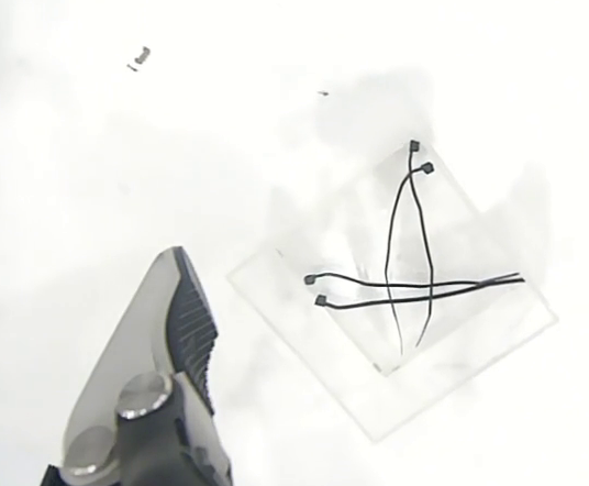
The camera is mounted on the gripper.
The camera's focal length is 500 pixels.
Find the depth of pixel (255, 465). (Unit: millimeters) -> 272 millimeters.
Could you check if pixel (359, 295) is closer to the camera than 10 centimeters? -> Nope.
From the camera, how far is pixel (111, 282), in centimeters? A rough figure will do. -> 26 centimeters.
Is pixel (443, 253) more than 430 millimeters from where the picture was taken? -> Nope.
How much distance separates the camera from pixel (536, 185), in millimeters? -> 194 millimeters.
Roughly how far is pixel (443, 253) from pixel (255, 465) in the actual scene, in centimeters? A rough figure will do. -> 15 centimeters.
